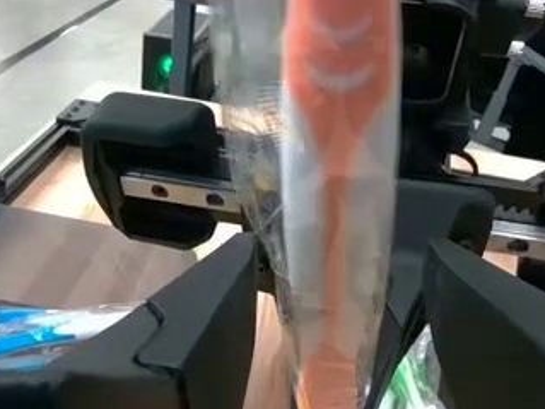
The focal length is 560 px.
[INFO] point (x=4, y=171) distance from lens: 0.530 m
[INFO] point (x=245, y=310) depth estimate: 0.088 m
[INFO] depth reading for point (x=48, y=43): 3.286 m
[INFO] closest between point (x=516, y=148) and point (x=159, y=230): Point (x=159, y=230)
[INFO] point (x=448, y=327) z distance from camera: 0.092 m
